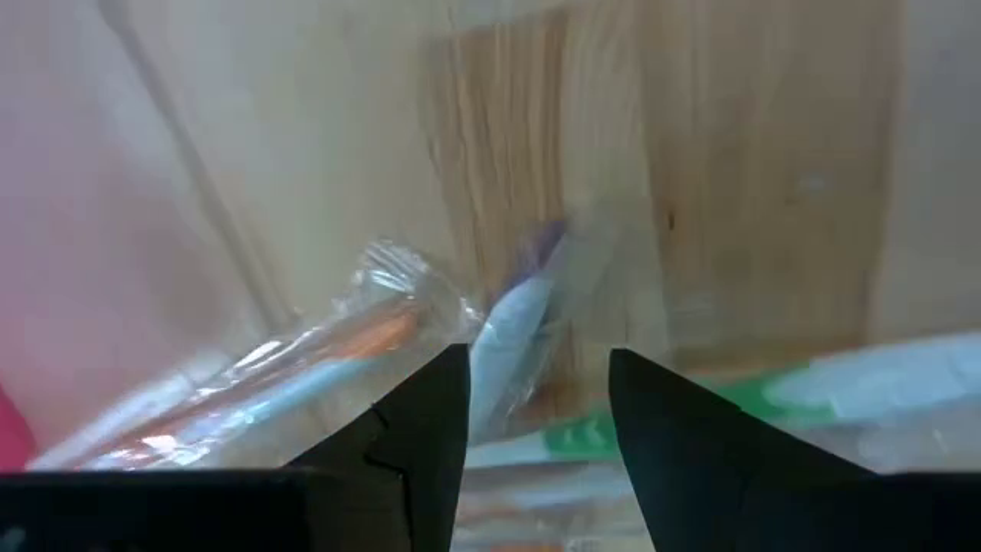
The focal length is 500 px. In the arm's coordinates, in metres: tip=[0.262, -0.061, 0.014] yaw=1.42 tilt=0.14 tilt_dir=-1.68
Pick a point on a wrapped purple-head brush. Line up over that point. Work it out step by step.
Wrapped purple-head brush: pixel (514, 313)
Where the gripper would land: (543, 343)
Offset right in the picture: about -0.007 m
Offset up in the picture: about 0.008 m
Picture right, in the arm's axes = (cos(yaw), sin(yaw)) = (cos(1.42), sin(1.42)) = (0.150, 0.989)
Picture up, in the arm's axes = (-sin(yaw), cos(yaw)) = (-0.989, 0.150)
Move = offset right * picture right + offset up * picture up = -0.007 * (0.150, 0.989) + 0.008 * (-0.989, 0.150) = (-0.009, -0.006) m
New position = tip + move = (0.262, -0.061) + (-0.009, -0.006) = (0.253, -0.067) m
Length of the move = sqrt((-0.009)^2 + (-0.006)^2) = 0.011 m
Lined up before moving (within 0.02 m)? 0.011 < 0.02, so yes
